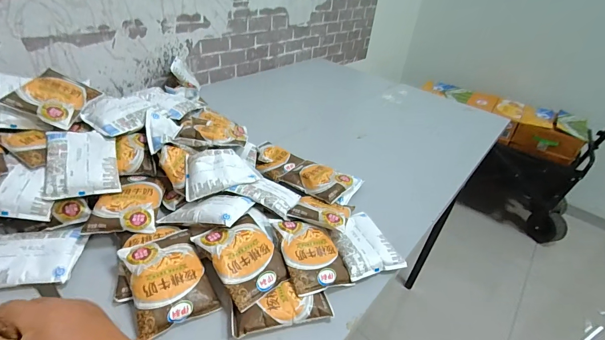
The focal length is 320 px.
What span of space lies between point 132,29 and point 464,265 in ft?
5.32

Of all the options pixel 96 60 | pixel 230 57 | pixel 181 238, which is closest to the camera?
pixel 181 238

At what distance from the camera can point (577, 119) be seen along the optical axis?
154.0cm

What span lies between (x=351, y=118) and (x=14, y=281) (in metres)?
0.76

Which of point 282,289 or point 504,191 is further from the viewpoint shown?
point 504,191

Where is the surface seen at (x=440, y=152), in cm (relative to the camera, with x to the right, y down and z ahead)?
(33.4, -4.2, 77.1)

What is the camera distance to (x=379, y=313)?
4.535 ft

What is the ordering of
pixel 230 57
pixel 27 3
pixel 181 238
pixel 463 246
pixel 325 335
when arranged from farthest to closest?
pixel 463 246
pixel 230 57
pixel 27 3
pixel 181 238
pixel 325 335

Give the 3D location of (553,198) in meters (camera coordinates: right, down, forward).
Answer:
(1.144, 0.129, 1.451)

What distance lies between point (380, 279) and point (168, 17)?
0.83m

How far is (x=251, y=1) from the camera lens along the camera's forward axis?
40.49 inches

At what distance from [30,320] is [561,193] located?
1.80 meters

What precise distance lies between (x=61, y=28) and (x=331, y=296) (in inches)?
30.61

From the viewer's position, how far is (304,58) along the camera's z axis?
4.415ft

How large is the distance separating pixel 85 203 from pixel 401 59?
2.11 metres

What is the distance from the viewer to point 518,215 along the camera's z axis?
1671 millimetres

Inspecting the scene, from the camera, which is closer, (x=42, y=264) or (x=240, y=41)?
(x=42, y=264)

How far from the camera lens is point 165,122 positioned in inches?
23.55

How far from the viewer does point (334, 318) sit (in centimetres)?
42.2

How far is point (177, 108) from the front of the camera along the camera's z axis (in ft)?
2.43

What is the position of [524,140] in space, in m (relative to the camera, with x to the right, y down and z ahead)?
(1.075, -0.142, 1.542)

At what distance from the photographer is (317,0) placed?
125.1 cm

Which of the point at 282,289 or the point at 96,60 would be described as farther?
the point at 96,60
